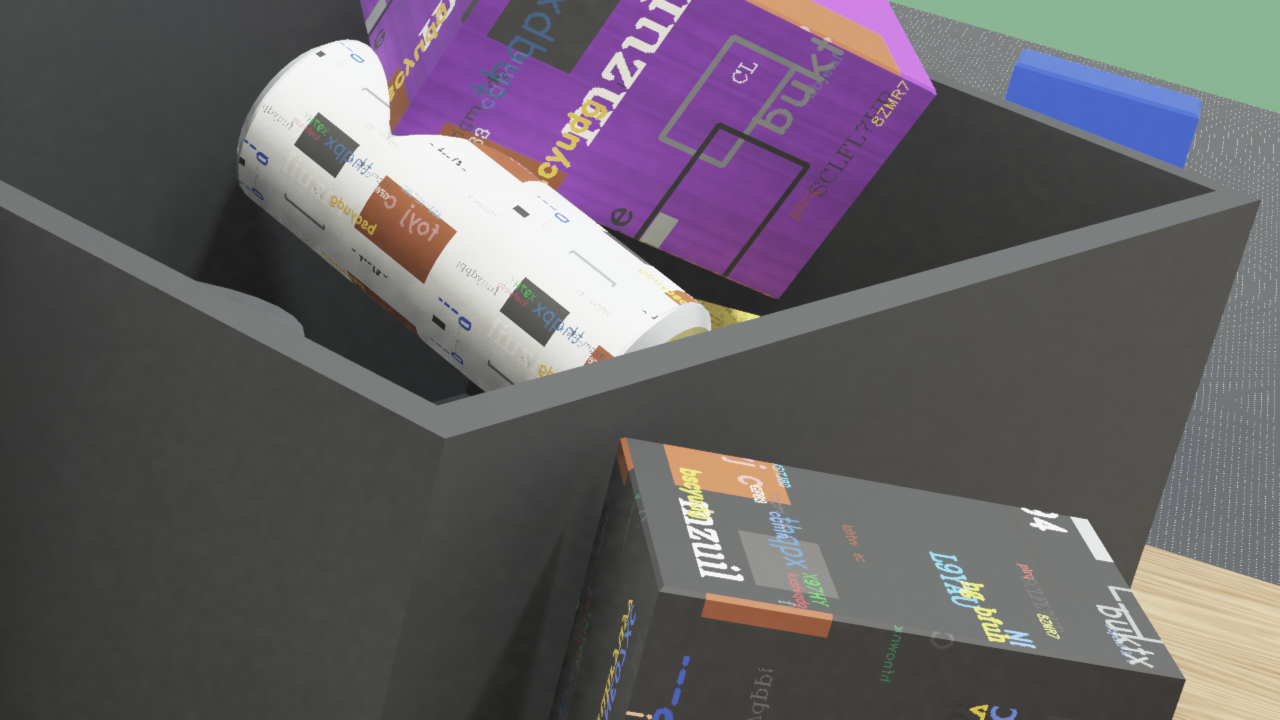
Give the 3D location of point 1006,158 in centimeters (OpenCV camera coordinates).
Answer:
(11.1, -6.1, 79.8)

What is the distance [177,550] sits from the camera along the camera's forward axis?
0.50 m

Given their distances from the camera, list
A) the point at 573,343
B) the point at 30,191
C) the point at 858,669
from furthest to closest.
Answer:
the point at 30,191 > the point at 573,343 > the point at 858,669

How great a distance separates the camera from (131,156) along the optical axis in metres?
0.74

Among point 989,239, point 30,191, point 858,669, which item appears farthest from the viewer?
point 989,239

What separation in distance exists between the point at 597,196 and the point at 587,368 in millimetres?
216

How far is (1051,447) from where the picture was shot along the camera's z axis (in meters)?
0.70

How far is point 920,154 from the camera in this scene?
0.81 metres

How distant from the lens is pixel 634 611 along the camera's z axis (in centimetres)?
45.6

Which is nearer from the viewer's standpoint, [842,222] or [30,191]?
[30,191]

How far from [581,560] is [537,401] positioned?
0.04m

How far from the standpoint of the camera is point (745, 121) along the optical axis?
2.333ft

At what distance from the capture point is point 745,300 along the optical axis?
2.821 ft

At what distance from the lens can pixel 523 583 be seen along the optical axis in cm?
50.0

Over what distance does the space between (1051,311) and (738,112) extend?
10.4 centimetres

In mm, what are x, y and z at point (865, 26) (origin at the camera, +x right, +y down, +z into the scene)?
(62, -92, 725)

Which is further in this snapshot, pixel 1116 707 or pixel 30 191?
pixel 30 191

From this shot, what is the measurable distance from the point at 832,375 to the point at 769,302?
28.0 centimetres

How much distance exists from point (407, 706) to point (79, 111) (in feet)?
0.96

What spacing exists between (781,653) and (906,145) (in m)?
0.39

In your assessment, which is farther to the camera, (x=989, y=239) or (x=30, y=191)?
(x=989, y=239)

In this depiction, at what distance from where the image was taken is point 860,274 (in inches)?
32.82

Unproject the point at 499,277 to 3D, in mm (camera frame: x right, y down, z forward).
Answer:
(-36, -21, 672)
